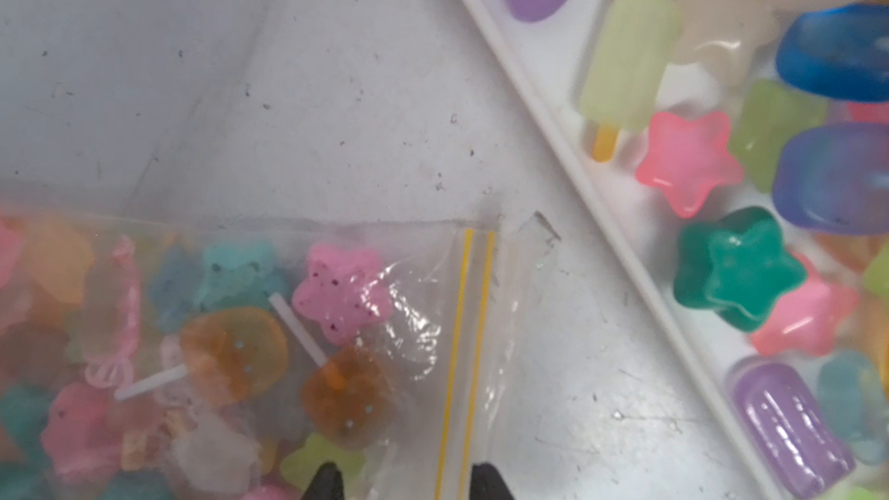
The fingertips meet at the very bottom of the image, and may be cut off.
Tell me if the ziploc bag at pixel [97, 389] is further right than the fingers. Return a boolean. False
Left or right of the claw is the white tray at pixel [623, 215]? Pretty sure it's right.
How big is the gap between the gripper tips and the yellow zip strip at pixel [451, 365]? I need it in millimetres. It measures 28 millimetres.
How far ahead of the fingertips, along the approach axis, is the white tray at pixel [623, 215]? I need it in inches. Estimated 1.2 inches.
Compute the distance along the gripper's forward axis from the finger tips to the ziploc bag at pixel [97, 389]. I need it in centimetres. Roughly 2.2 centimetres ahead of the tips.
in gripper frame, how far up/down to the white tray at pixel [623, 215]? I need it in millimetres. Move the gripper 46 millimetres up.
